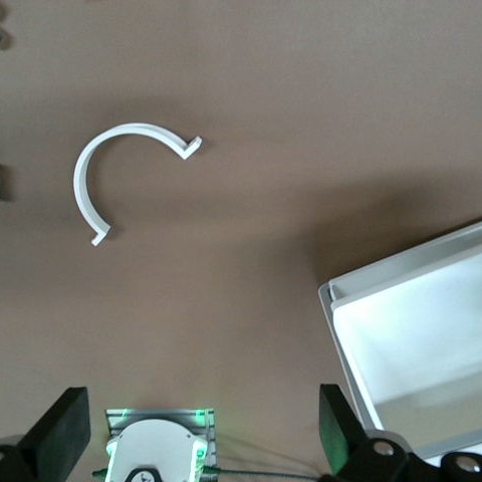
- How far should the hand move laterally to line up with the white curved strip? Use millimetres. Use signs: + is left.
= 74
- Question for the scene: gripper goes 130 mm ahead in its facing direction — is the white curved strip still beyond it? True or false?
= True
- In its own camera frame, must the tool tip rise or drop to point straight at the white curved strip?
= up
